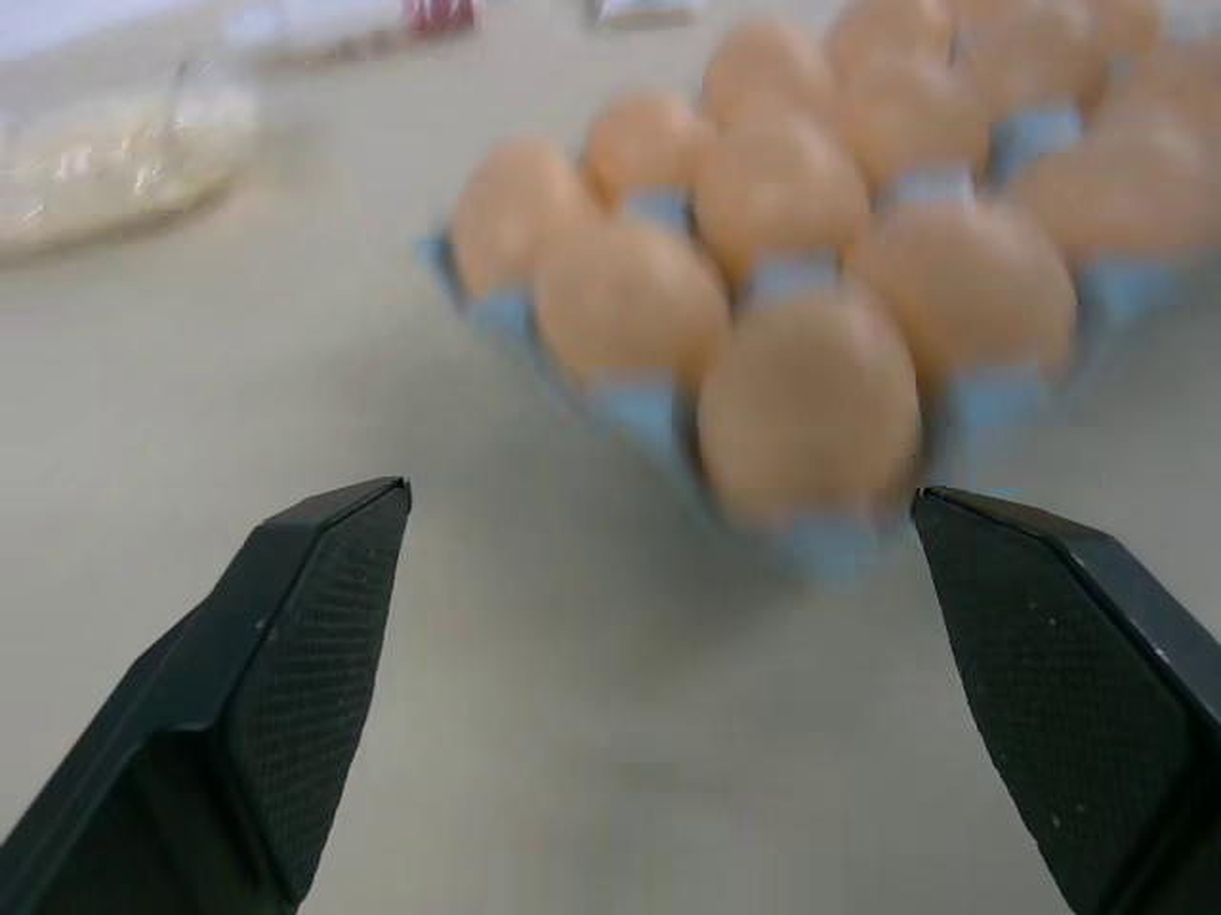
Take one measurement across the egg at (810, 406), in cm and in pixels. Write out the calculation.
Real span ≈ 3.7 cm
Endpoints: (698, 419), (916, 395)
Span in the image = √((916 - 698)² + (419 - 395)²) = 219 px
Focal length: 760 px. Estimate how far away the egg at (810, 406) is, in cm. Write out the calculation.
Depth = focal length × real span / span in the image = 760 × 3.7 / 219 = 12.8 cm
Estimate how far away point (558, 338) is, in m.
0.159
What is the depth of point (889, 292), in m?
0.138
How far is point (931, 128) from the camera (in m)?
0.172
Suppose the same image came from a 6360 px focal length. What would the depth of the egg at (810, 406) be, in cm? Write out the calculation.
Depth = focal length × real span / span in the image = 6360 × 3.7 / 219 = 107.5 cm
